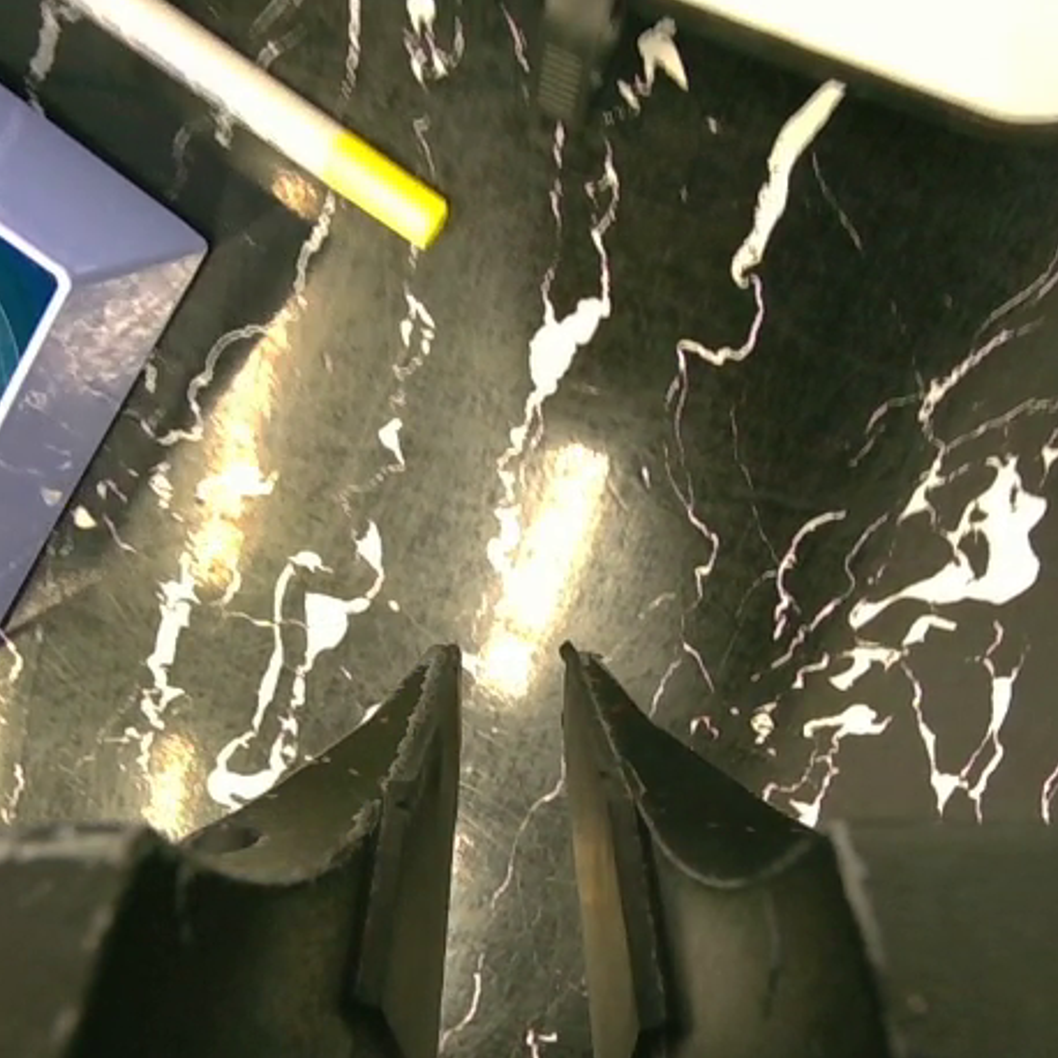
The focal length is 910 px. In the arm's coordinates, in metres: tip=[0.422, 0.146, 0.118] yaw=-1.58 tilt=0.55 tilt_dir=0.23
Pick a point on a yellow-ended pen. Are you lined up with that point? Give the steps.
Yellow-ended pen: pixel (319, 160)
Going straight down, the gripper lands at: (567, 493)
Error right in the picture ≈ -0.060 m
Error up in the picture ≈ 0.084 m
Picture right, in the arm's axes = (cos(yaw), sin(yaw)) = (cos(-1.58), sin(-1.58)) = (-0.009, -1.000)
Picture up, in the arm's axes = (-sin(yaw), cos(yaw)) = (1.000, -0.009)
Move = error right × picture right + error up × picture up = -0.060 × (-0.009, -1.000) + 0.084 × (1.000, -0.009) = (0.085, 0.059) m
Goal = tip + move = (0.422, 0.146) + (0.085, 0.059) = (0.507, 0.205) m
Length of the move = √(0.085² + 0.059²) = 0.103 m
Lined up (within 0.02 m)? 0.103 ≥ 0.02, so no
